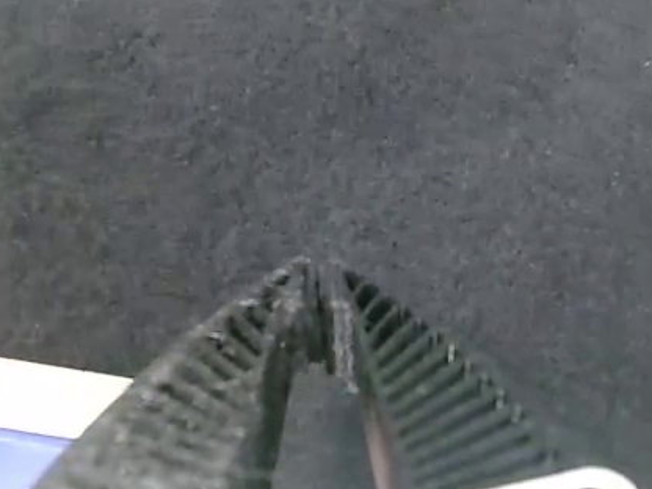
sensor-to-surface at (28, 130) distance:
150 millimeters
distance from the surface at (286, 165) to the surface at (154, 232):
30 millimeters
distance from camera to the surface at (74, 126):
149 millimeters
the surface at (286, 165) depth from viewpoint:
148 millimeters
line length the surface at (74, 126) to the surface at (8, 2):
29 millimeters
